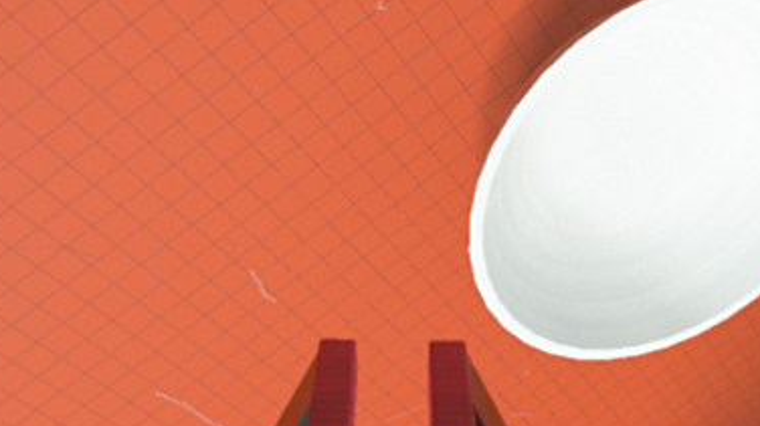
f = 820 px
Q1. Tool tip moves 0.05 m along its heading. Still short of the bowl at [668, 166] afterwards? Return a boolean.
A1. true

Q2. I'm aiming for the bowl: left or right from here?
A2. right

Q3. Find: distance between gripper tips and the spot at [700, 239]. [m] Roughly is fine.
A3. around 0.16 m

